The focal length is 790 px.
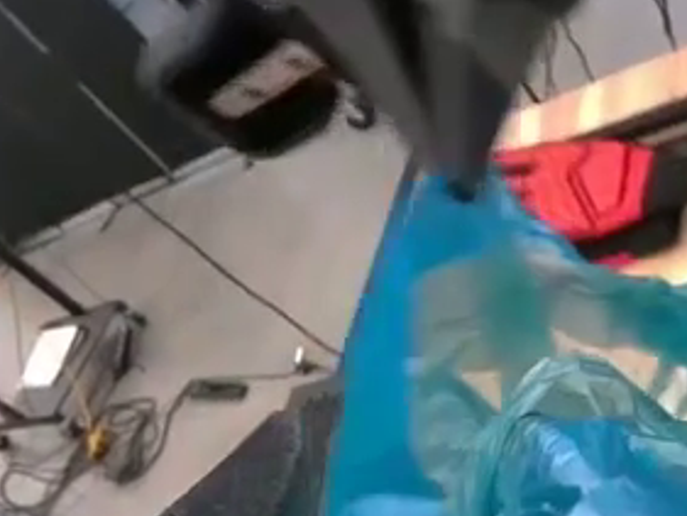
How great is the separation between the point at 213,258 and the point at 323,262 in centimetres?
70.9

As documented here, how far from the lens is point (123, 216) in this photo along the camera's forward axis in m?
4.12

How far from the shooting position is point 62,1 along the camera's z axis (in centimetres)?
331.3

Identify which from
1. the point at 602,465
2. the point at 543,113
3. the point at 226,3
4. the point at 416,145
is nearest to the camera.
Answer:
the point at 602,465

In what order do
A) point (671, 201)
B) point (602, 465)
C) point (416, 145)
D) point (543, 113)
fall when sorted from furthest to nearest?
point (543, 113)
point (671, 201)
point (416, 145)
point (602, 465)

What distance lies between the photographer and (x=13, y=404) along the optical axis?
3.03 metres

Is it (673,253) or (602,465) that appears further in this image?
(673,253)

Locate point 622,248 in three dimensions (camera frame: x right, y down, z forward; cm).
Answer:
(24.3, -0.8, 68.9)

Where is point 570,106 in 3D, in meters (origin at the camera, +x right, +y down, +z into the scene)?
(0.258, -0.171, 0.910)

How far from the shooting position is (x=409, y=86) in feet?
0.65

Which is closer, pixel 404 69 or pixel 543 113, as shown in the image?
pixel 404 69

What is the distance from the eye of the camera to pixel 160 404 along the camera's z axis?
265.4cm

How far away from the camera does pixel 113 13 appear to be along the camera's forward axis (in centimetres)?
334.7

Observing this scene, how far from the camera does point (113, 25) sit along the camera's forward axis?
338.2 cm

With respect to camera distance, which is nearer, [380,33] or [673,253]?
[380,33]

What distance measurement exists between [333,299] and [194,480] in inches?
26.58

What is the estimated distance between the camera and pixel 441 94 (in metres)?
0.20

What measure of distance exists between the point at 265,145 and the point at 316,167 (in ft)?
9.28

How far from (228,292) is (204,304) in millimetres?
121

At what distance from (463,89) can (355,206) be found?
8.241 ft

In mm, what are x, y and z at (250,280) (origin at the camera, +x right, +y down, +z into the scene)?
(-329, 82, 2822)

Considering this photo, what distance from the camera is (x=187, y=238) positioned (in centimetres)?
342.7

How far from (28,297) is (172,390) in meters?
1.38
